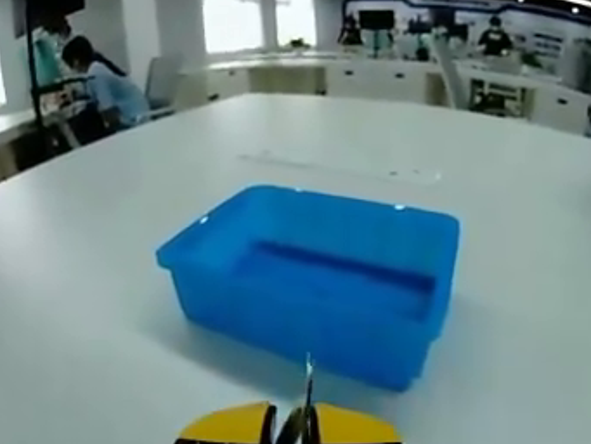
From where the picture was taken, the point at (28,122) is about 5 feet away.
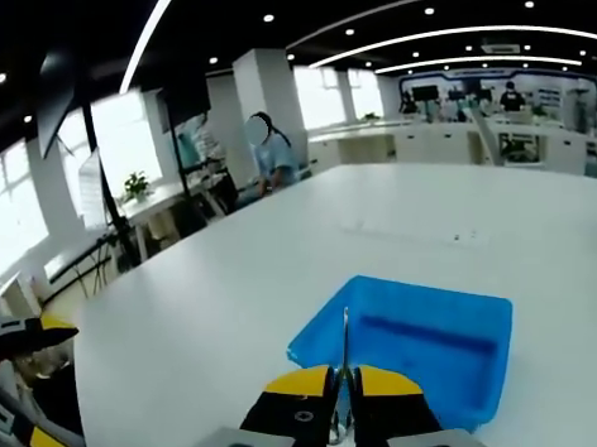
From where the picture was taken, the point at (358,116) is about 18 feet away.
